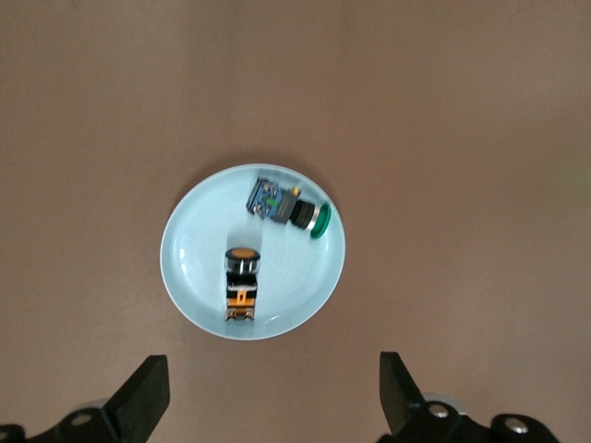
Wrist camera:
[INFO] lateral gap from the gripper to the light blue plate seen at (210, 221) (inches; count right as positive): -3.0
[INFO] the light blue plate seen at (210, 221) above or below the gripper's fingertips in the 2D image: above
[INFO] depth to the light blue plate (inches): 13.9
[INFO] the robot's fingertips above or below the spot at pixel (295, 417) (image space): above
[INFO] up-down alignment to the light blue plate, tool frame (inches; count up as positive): +1.9
